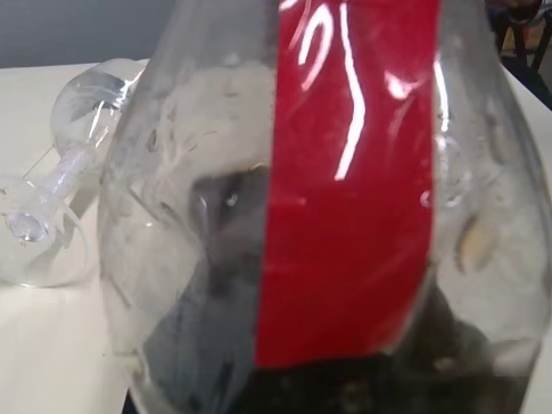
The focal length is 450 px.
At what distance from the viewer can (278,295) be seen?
53 mm

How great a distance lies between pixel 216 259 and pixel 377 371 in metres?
0.032

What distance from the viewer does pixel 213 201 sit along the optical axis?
0.086 metres

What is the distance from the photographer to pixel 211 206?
8.6cm

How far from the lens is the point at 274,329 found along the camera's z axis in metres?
0.054

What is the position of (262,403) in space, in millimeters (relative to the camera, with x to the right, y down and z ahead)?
(-2, 25, 56)

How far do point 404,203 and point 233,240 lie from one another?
0.030m

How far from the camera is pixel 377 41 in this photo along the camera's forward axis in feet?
0.189

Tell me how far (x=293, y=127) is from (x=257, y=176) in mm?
26

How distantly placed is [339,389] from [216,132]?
0.065m

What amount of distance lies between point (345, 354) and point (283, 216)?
19 mm

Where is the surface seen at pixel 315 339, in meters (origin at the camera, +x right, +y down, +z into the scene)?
(0.005, 0.016, 0.055)

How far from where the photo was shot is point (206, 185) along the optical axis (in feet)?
0.300

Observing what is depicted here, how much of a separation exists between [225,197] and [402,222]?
0.125 ft

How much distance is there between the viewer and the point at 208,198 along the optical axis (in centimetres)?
8.8

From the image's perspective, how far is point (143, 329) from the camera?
4.14 inches

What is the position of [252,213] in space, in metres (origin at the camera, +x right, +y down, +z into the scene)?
(-0.004, 0.001, 0.075)

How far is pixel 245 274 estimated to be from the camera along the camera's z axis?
0.068 meters
